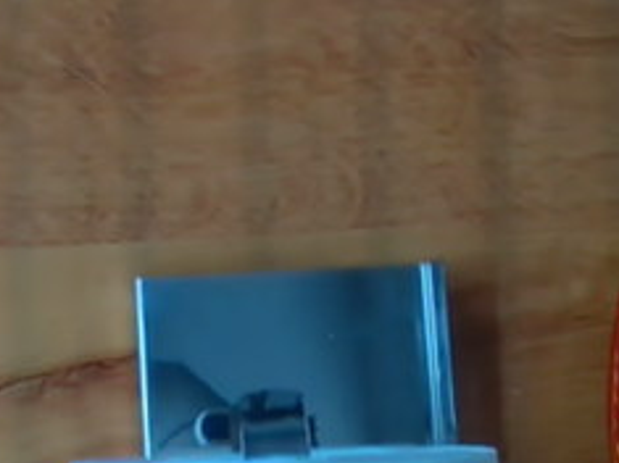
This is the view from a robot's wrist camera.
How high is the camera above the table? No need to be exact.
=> ~15 inches
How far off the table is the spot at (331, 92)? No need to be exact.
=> ~0 inches
